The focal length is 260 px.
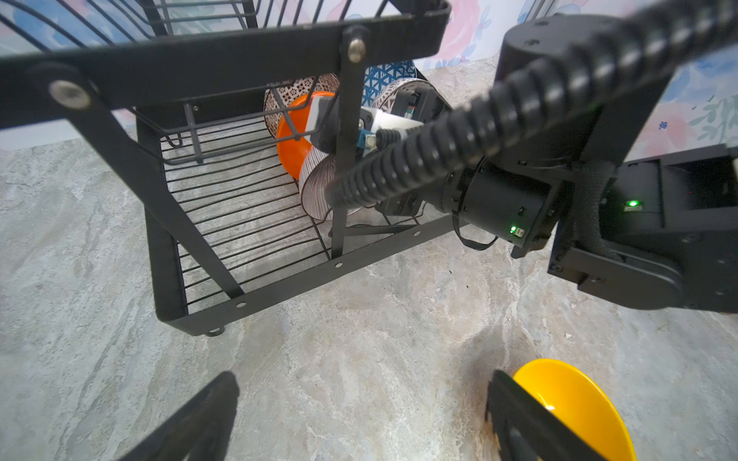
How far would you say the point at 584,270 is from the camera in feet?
0.485

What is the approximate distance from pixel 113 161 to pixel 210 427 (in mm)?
95

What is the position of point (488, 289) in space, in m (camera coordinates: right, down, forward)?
(0.162, 0.065, 0.336)

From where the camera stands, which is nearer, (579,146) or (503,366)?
(579,146)

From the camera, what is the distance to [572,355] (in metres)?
0.309

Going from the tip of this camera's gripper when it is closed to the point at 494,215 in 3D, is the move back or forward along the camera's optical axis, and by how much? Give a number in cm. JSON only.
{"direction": "forward", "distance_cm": 8.3}

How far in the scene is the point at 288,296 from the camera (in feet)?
0.887

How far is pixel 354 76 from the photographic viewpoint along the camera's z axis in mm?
117

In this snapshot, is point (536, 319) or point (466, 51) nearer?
point (536, 319)

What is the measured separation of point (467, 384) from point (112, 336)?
1.207 ft

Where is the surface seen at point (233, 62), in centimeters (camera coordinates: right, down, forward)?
(-4.7, -5.9, 9.3)

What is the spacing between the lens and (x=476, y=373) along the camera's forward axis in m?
0.285

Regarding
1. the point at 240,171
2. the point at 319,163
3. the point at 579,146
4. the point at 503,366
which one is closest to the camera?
the point at 579,146

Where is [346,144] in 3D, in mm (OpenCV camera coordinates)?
(-10, -49, 148)

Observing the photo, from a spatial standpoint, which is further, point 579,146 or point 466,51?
point 466,51

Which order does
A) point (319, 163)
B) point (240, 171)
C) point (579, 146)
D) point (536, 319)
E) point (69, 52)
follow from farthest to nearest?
point (240, 171)
point (536, 319)
point (319, 163)
point (579, 146)
point (69, 52)

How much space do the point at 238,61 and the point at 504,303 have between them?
35.5 cm

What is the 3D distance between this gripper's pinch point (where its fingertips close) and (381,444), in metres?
0.201

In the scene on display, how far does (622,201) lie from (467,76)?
54.9 cm

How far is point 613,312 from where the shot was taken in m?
0.343

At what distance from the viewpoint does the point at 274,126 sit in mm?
330

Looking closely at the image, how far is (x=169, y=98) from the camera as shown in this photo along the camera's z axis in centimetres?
9.2

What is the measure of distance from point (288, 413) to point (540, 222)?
0.856 ft

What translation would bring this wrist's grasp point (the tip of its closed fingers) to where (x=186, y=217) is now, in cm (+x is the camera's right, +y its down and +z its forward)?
(-9.0, -6.0, 3.9)

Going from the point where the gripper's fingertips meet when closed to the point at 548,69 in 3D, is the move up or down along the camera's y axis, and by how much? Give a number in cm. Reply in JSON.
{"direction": "up", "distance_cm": 8.7}

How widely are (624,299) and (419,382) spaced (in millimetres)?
191

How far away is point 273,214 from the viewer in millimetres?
345
